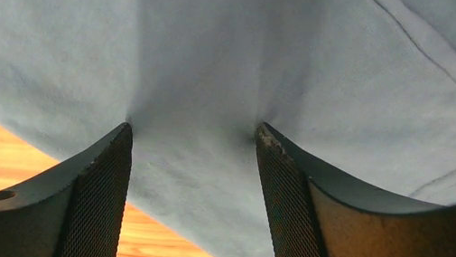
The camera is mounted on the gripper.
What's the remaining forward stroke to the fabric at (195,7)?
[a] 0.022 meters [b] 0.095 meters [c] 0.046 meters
[a] 0.022 meters
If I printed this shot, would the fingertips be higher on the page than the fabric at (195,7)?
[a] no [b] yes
[a] no
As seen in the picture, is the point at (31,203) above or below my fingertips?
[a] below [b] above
[a] below
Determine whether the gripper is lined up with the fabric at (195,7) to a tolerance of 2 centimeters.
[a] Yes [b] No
[b] No
